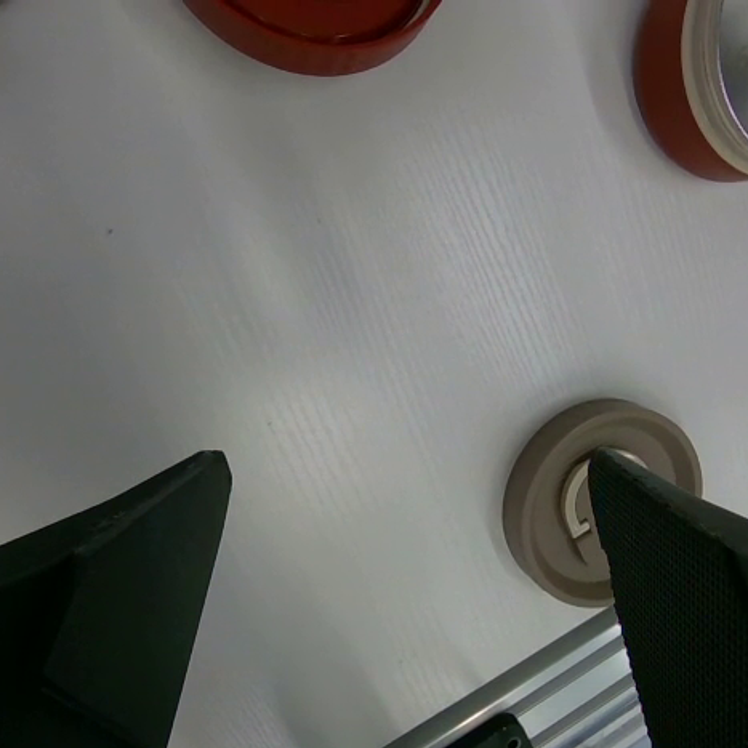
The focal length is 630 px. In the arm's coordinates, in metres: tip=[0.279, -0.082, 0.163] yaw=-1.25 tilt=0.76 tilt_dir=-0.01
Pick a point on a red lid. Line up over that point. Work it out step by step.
Red lid: at (300, 36)
Spot straight below the gripper: (313, 377)
Error right in the picture ~ -0.008 m
Error up in the picture ~ 0.132 m
Picture right, in the arm's axes = (cos(yaw), sin(yaw)) = (cos(-1.25), sin(-1.25)) = (0.315, -0.949)
Picture up, in the arm's axes = (-sin(yaw), cos(yaw)) = (0.949, 0.315)
Move = error right * picture right + error up * picture up = -0.008 * (0.315, -0.949) + 0.132 * (0.949, 0.315) = (0.123, 0.049) m
Goal = tip + move = (0.279, -0.082) + (0.123, 0.049) = (0.402, -0.033) m
Distance to move = sqrt(0.123**2 + 0.049**2) = 0.132 m
Lined up before moving (within 0.02 m)? 0.132 >= 0.02, so no
